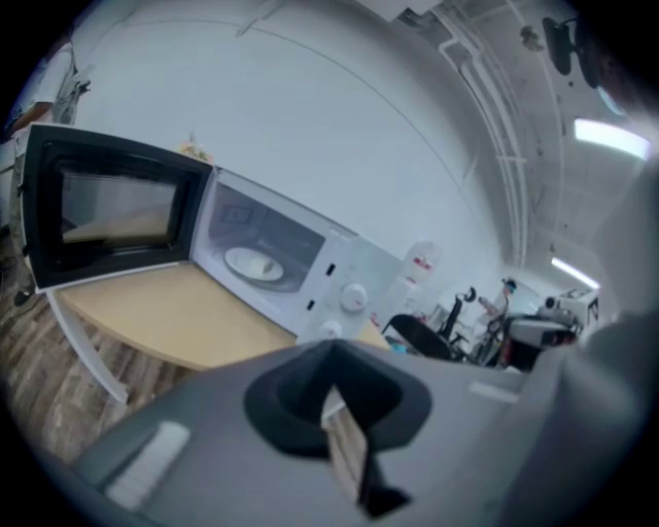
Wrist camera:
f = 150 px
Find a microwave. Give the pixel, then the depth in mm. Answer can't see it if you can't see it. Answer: (278, 268), 406mm
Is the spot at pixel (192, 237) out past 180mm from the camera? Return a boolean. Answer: true
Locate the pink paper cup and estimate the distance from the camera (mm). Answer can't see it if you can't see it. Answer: can't see it
